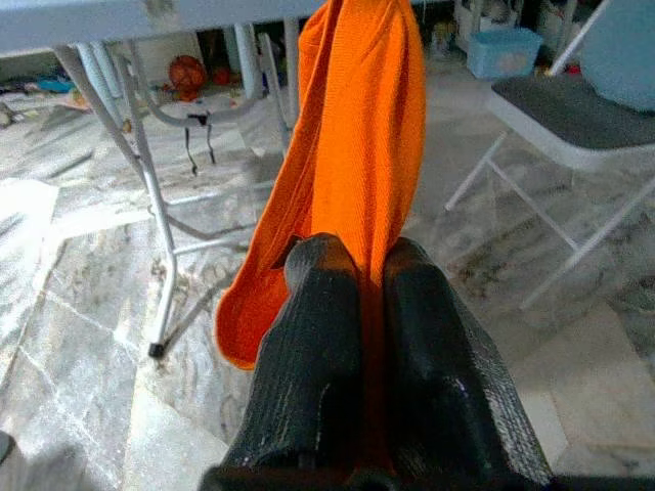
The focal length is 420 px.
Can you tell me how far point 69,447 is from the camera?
80.9 cm

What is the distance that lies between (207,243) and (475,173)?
29.02 inches

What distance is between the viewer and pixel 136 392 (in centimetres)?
87.9

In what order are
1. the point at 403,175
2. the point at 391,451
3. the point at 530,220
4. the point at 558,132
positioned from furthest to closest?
the point at 530,220
the point at 558,132
the point at 403,175
the point at 391,451

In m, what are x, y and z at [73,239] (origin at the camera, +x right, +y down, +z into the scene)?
(-0.766, -0.006, 1.252)

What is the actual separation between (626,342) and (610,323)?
46mm

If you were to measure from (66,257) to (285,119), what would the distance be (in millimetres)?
772

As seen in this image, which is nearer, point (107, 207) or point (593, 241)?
point (593, 241)

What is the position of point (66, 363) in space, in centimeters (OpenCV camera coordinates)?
(-59.2, 27.7, 94.2)

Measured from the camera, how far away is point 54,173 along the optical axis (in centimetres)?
153.4

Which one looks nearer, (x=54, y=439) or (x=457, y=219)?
(x=54, y=439)

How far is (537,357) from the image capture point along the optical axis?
0.864 metres

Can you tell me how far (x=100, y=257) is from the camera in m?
1.187

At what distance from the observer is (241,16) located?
1.578ft

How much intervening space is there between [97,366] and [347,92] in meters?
1.027

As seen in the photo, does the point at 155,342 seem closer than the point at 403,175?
No

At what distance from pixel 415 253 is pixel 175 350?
96.6 cm

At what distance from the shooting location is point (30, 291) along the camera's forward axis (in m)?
1.114

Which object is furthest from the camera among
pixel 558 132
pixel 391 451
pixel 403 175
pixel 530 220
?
pixel 530 220

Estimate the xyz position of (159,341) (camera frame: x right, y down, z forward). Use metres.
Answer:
(-0.377, 0.223, 0.933)

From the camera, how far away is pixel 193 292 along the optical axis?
42.01 inches

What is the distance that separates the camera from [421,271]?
0.241 ft

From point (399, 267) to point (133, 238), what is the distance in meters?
1.301
